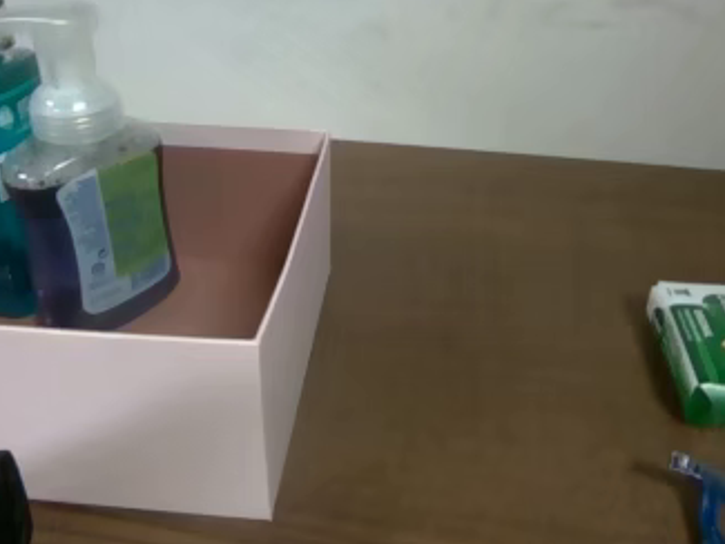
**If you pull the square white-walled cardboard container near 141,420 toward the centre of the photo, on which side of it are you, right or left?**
right

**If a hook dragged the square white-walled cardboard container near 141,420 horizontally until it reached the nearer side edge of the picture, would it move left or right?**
left

